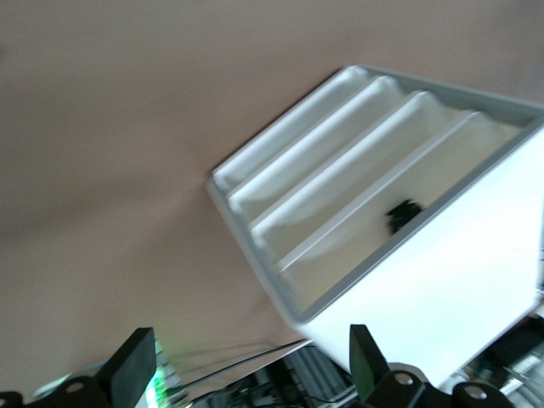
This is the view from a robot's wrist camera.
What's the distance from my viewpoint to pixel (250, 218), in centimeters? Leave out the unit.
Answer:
40.2
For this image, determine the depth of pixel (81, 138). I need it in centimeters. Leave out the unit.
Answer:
37.8
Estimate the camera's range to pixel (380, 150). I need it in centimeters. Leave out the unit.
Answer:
37.2
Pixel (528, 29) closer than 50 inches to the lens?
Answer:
yes
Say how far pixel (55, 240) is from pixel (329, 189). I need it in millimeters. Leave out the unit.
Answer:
355
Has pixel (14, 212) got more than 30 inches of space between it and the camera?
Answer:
no
